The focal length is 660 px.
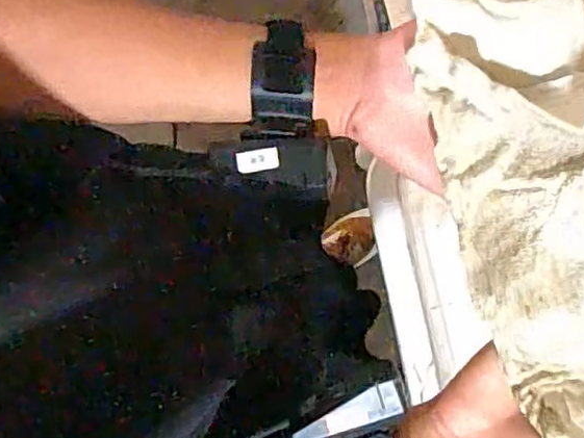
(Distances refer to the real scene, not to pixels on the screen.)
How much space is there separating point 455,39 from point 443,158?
65 mm

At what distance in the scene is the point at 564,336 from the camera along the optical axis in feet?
1.136

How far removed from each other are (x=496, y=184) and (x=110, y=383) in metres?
0.247

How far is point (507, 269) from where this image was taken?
0.354 metres

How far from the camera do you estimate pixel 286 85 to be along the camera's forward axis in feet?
1.252

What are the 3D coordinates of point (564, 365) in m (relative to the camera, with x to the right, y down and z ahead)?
(0.160, 0.087, 0.364)

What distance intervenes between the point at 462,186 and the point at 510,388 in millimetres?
132

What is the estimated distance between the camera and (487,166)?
1.144 feet

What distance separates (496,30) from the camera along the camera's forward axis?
0.331 meters

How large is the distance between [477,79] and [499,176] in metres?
0.058

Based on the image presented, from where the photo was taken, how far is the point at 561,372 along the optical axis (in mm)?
370

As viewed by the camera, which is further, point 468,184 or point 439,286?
point 439,286

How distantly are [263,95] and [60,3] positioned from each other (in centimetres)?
11.2

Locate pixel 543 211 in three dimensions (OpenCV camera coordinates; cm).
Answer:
(13.8, -0.4, 34.1)

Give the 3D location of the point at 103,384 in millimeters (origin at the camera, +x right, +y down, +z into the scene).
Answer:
(-104, 94, 405)

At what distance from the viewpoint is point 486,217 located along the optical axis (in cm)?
36.1

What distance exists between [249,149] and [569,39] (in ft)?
0.617

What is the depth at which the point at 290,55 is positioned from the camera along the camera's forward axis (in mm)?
383

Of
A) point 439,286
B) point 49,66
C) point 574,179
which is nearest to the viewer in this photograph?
point 574,179

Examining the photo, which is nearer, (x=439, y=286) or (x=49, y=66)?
(x=49, y=66)

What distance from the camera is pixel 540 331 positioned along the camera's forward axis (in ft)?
1.160

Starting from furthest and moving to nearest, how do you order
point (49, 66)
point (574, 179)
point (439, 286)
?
point (439, 286)
point (49, 66)
point (574, 179)
